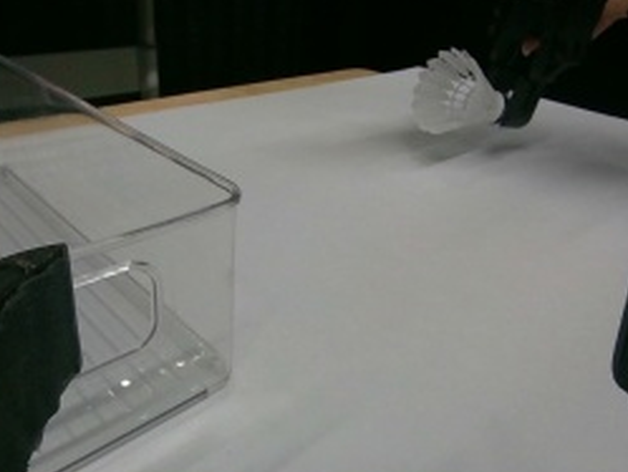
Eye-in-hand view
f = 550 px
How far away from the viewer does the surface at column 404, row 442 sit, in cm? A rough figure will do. 19 cm
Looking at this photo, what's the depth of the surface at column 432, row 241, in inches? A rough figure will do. 13 in
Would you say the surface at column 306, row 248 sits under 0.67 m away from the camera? yes
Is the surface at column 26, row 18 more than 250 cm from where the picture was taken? no
